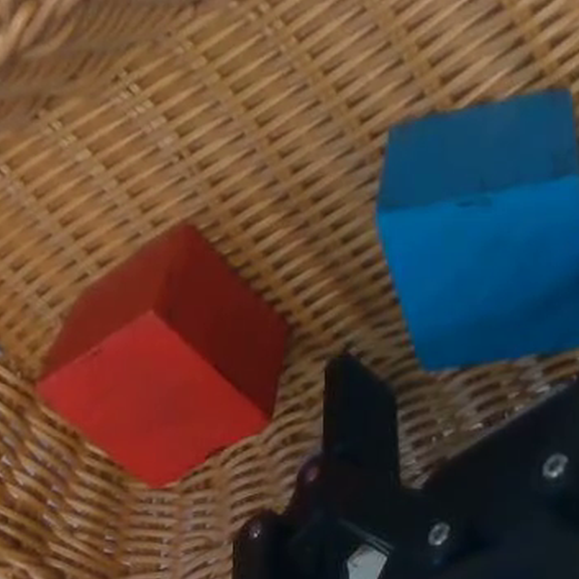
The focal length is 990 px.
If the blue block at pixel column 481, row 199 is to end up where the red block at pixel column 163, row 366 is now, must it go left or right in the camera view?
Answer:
Left.
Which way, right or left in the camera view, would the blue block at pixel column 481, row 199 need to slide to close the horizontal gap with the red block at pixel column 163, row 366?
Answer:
Left.
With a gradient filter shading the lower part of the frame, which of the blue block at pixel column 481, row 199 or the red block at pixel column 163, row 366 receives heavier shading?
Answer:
The red block.
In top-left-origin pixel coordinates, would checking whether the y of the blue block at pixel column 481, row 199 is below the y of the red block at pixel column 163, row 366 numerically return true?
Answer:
Yes.
